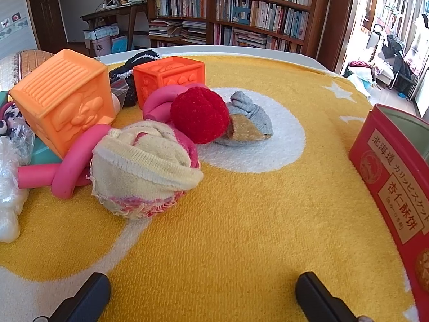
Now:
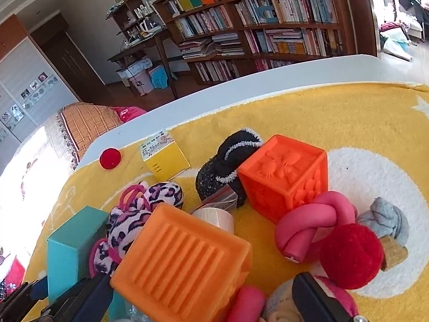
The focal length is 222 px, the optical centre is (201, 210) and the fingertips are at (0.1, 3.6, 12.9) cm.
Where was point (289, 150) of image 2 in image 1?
[176, 62]
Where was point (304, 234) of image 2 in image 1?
[166, 106]
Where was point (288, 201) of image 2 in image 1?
[159, 83]
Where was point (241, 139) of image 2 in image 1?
[145, 54]
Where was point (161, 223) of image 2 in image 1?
[58, 59]
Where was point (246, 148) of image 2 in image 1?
[146, 59]
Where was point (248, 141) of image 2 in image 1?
[150, 55]
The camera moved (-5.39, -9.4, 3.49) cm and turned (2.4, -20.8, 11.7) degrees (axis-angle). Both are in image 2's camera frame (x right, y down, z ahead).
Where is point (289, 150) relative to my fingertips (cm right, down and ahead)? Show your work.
In image 1: (176, 62)
Lens distortion: too large to triangulate
Depth by eye: about 16.4 cm
Right of the camera: about 7.0 cm
Down from the camera: about -4.8 cm
Offset = (right, down, depth) - fingertips = (7.0, -4.8, 16.4) - (0.1, 3.6, 12.9) = (6.9, -8.4, 3.5) cm
Is that point where the fingertips would close? no
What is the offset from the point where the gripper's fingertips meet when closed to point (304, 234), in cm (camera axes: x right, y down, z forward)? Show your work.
In image 1: (166, 106)
Lens distortion: too large to triangulate
Depth by eye: about 13.8 cm
Right of the camera: about 7.0 cm
Down from the camera: about 1.6 cm
Offset = (right, down, depth) - fingertips = (7.0, 1.6, 13.8) - (0.1, 3.6, 12.9) = (6.9, -2.0, 0.9) cm
Is that point where the fingertips would close? no
